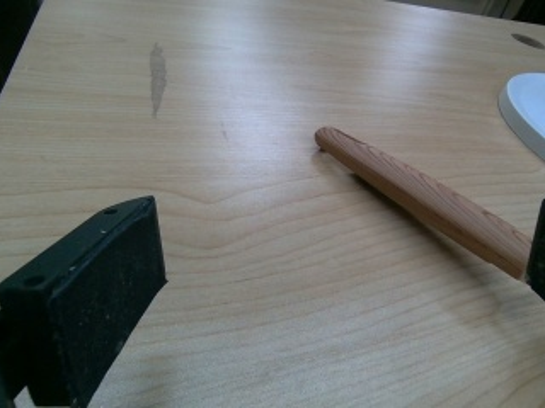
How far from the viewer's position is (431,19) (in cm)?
44.6

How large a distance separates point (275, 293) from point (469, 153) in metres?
0.17

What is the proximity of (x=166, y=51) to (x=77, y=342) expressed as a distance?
236mm

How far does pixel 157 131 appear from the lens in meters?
0.19

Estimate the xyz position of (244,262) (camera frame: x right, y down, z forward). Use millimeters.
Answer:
(-10, 23, 143)

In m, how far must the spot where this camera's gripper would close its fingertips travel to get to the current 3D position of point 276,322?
0.05

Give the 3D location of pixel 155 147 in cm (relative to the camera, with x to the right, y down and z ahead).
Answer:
(-5.6, -2.8, 18.5)

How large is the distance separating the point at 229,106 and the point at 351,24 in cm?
22.3

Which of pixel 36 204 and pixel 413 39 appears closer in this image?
pixel 36 204

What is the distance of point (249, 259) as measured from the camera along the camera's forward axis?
14.5cm

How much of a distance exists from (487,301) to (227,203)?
0.389 ft

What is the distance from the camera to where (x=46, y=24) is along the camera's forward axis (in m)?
0.26

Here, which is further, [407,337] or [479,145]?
[479,145]

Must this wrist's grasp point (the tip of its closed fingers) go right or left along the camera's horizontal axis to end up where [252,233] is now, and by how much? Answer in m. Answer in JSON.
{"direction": "left", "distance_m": 0.028}

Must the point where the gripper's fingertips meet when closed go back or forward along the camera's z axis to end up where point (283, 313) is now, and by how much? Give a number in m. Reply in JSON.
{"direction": "forward", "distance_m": 0.020}

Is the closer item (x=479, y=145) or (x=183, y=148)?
(x=183, y=148)

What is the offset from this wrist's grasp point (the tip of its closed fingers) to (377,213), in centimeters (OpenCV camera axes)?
(3.0, 0.3, 6.5)

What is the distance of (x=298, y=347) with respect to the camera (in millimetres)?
122

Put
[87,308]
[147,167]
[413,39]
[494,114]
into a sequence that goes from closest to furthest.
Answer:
1. [87,308]
2. [147,167]
3. [494,114]
4. [413,39]

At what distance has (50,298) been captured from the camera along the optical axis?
57mm

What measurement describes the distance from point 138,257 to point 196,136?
124mm

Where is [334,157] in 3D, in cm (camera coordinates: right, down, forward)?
(3.3, -2.5, 19.3)

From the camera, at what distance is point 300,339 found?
124mm

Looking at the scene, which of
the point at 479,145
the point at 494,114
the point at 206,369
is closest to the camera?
the point at 206,369

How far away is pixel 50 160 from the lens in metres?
0.17

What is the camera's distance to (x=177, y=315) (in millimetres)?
125

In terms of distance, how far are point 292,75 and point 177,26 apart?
0.332 feet
